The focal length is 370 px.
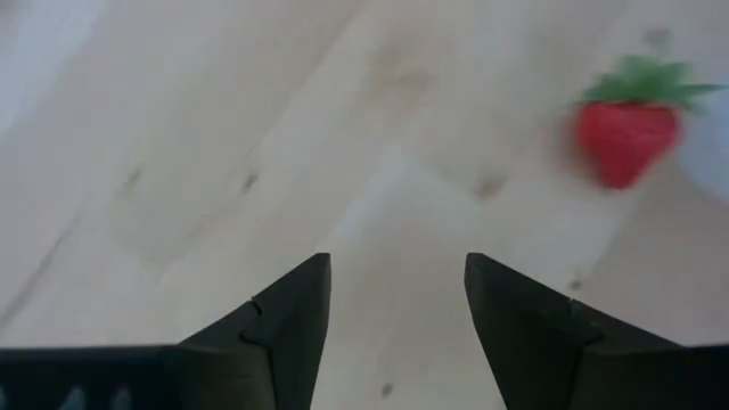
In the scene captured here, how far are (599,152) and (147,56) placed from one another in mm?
194

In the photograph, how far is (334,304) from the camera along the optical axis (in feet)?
0.49

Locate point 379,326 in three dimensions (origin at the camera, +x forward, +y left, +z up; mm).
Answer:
(148, -5, -47)

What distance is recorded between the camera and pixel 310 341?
81 millimetres

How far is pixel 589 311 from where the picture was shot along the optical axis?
69 millimetres

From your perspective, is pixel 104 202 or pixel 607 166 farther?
pixel 104 202

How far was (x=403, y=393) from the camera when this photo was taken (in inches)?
5.69

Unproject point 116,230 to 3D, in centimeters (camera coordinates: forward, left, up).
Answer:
(15.8, 10.8, -0.9)

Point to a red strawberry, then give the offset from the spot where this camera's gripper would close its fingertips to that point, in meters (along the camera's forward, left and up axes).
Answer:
(624, 123), offset (0.020, -0.081, 0.049)

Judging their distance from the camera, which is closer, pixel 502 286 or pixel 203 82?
pixel 502 286

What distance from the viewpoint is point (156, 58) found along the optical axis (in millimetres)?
164

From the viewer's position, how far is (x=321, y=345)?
9.3 cm

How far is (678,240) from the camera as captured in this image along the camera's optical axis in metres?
0.14

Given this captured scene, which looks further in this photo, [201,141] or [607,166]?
[201,141]

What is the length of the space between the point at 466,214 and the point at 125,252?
5.71 inches

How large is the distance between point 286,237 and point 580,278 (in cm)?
11.9

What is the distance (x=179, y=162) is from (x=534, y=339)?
0.496ft

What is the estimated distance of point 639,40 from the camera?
15.3 centimetres
